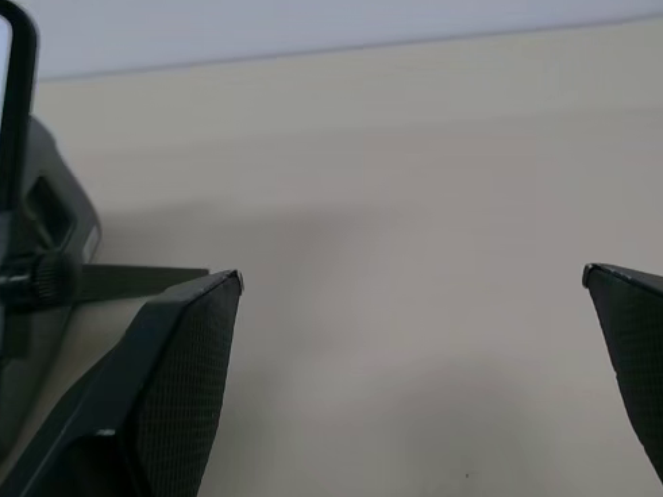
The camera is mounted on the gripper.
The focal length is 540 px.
camera range to the point at column 150, row 440:
6.4 centimetres
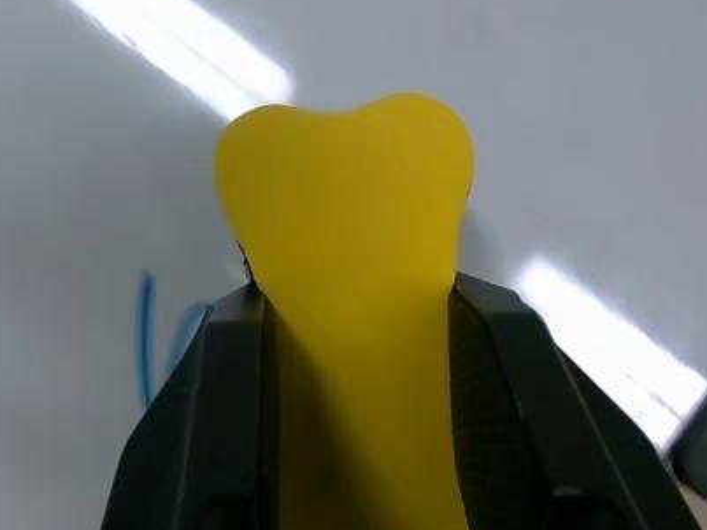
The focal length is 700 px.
camera range to the point at column 235, row 160:
9.3 centimetres
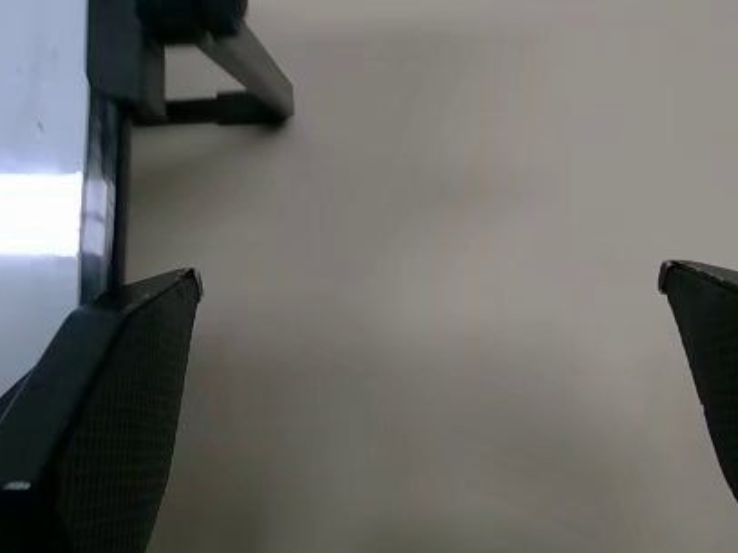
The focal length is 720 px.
camera range to the point at column 20, row 284:
10.5 centimetres
